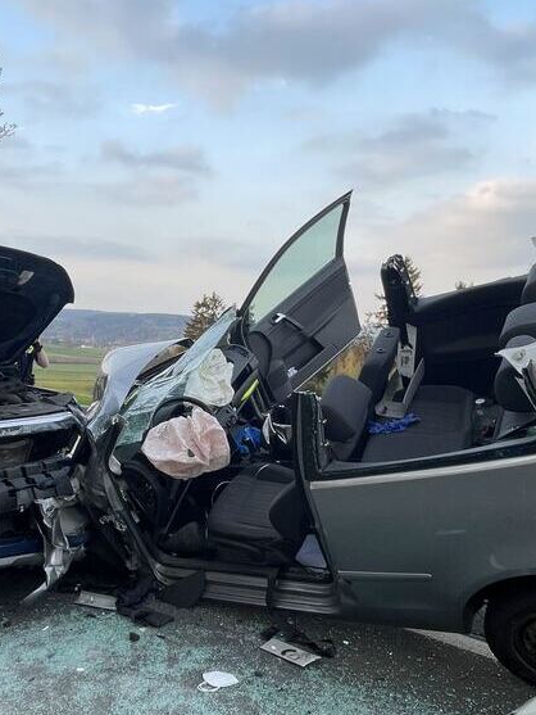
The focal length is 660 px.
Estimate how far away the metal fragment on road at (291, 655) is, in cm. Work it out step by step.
Opposite edges: (263, 642), (314, 663)
Real span ≈ 25.8 cm
Span in pixels = √((314 − 263)² + (663 − 642)²) = 55 px
Depth = focal length × real span ÷ span in pixels = 660 × 25.8 ÷ 55 = 309.6 cm
